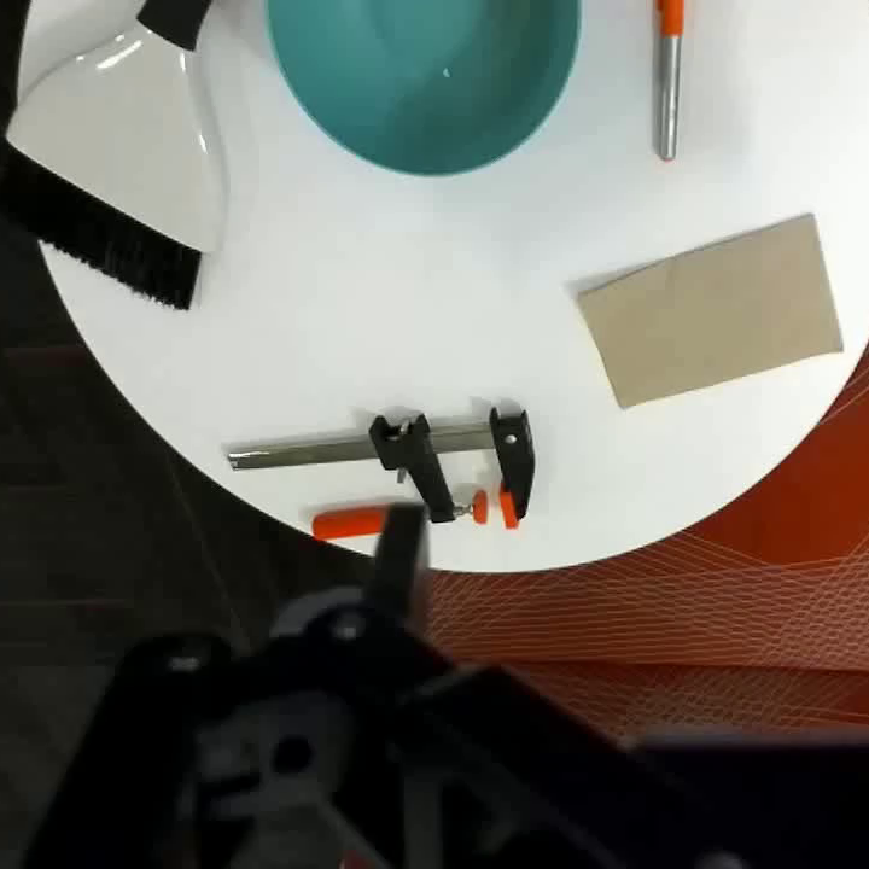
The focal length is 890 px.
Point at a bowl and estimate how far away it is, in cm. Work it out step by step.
Position in the image: (425, 85)
Opposite edges: (289, 88), (564, 88)
Apparent span = 564 - 289 = 275 px
Physical span ≈ 15.4 cm
Depth = focal length · physical span / apparent span = 890 · 15.4 / 275 = 49.8 cm
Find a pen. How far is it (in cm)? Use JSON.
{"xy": [670, 92], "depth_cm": 54.5}
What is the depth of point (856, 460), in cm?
101.8
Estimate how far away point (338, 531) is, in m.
0.759
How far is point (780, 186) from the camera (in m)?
0.578
